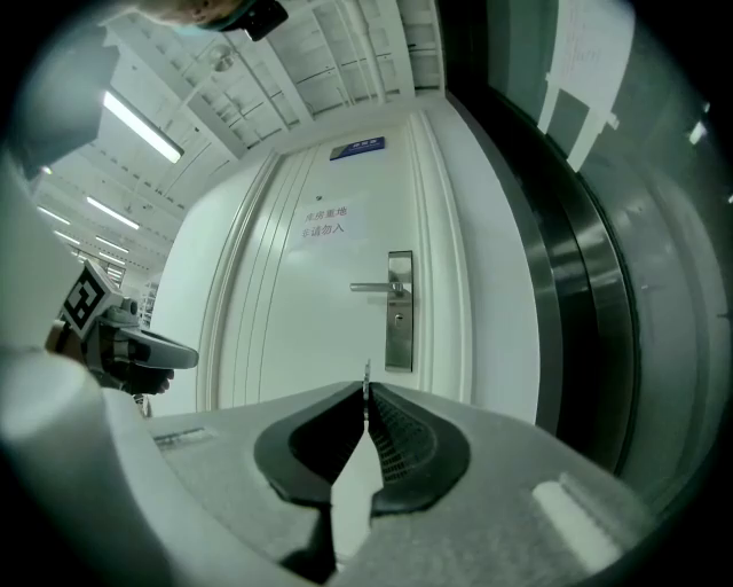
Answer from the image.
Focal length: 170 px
Question: Camera-to-spot at column 402, row 242 range? Use a full sentence.
Answer: The distance between the lens and the spot at column 402, row 242 is 51.1 centimetres.

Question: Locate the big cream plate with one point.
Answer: There isn't a big cream plate in this view.

Question: Point to the lock plate.
Answer: column 399, row 310

Question: Could you tell me how far apart the spot at column 347, row 386 and the spot at column 420, row 329 really are? Use a full sentence.
Answer: Going straight from the spot at column 347, row 386 to the spot at column 420, row 329 covers 34.9 centimetres.

